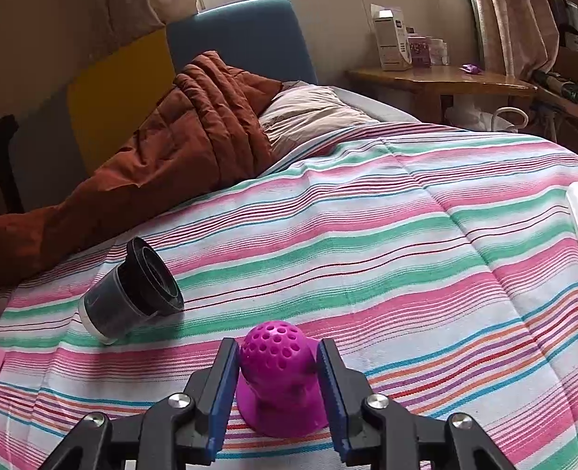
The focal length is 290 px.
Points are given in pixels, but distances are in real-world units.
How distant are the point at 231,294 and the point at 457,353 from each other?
0.478ft

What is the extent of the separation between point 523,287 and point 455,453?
0.138 metres

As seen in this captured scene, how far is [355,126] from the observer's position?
363 millimetres

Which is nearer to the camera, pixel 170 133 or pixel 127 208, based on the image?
pixel 127 208

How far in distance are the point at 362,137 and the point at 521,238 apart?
24.4 centimetres

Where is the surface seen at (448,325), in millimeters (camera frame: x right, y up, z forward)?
(87, -46, 134)

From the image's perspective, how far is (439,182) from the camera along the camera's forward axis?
0.247m

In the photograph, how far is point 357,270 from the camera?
0.181 metres

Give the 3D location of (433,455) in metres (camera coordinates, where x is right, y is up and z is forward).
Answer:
(0.044, -0.062, 0.058)

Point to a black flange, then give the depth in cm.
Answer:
(133, 291), 15.7 cm

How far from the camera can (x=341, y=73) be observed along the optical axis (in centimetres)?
100.9

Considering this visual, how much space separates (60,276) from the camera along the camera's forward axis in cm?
27.1

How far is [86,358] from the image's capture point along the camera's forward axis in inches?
6.52

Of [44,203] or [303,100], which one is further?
[44,203]

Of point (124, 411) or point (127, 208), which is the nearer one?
point (124, 411)

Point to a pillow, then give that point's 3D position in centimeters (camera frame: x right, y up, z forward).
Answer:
(312, 110), at (3.9, 20.6, 44.4)

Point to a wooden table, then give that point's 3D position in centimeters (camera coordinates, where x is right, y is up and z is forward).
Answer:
[439, 77], at (41.3, 44.6, 63.5)

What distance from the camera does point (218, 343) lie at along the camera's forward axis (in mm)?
160

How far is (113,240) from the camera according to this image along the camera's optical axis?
0.298 m

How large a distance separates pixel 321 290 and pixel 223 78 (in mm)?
392
